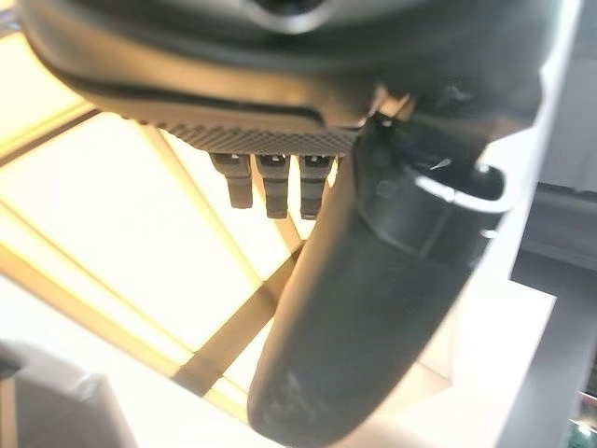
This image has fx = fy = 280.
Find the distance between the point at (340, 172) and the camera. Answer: about 7.5 cm
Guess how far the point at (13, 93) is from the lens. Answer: about 36.3 cm
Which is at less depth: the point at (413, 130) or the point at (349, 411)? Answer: the point at (413, 130)
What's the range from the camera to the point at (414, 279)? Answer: about 6.8 cm
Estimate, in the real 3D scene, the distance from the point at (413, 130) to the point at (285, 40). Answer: about 3.1 cm
